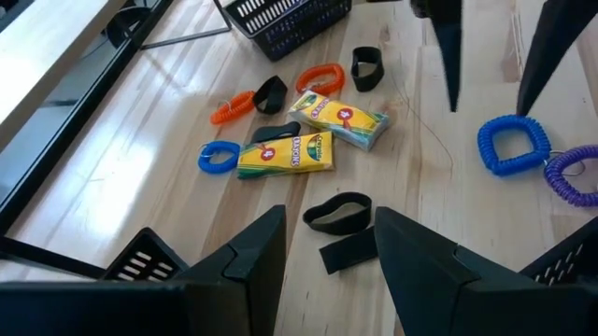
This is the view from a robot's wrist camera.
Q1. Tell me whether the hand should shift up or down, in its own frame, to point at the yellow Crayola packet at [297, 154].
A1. Move the gripper down.

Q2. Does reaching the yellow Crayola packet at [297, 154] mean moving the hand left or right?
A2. That's left.

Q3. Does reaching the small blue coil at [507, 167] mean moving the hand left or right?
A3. That's right.

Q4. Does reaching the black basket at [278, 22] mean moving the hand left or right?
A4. That's left.

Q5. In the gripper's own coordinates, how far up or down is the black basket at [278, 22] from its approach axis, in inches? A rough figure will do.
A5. It's 4 inches up in the gripper's frame.

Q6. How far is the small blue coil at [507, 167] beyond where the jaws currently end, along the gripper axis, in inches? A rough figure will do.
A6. 5 inches more.

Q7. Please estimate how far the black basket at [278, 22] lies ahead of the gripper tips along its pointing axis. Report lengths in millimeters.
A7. Approximately 300 millimeters.

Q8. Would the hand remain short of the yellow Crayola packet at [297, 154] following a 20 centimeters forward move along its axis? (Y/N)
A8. N.

